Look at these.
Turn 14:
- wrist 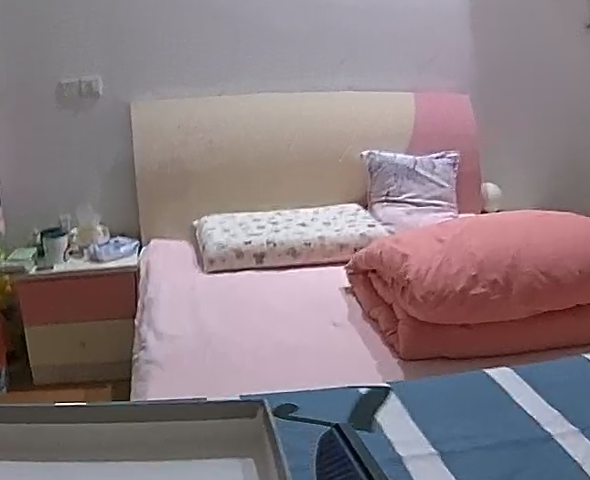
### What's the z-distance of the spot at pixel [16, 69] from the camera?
1.98 m.

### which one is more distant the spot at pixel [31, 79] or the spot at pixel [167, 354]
The spot at pixel [31, 79].

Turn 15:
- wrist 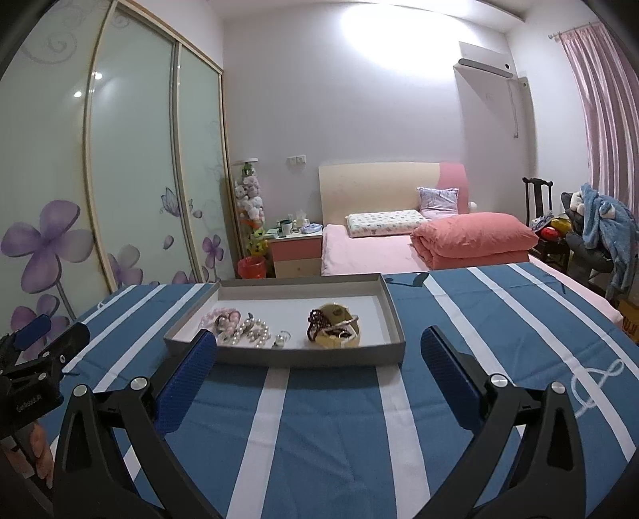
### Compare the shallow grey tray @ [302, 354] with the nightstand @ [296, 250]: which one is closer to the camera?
The shallow grey tray.

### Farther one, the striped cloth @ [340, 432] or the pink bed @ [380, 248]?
The pink bed.

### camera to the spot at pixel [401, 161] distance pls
2.09 m.

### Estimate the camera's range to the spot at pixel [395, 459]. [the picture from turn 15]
0.15 m.

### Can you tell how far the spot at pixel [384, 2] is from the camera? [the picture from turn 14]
2.26 m.

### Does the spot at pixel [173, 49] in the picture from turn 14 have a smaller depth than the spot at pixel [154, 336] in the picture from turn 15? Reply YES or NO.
NO.

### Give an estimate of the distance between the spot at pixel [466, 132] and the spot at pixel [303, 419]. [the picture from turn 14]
2.16 m.

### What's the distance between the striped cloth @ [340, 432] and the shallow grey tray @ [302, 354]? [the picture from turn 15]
0.10 m.

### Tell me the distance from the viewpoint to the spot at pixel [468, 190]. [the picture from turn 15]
2.13 m.

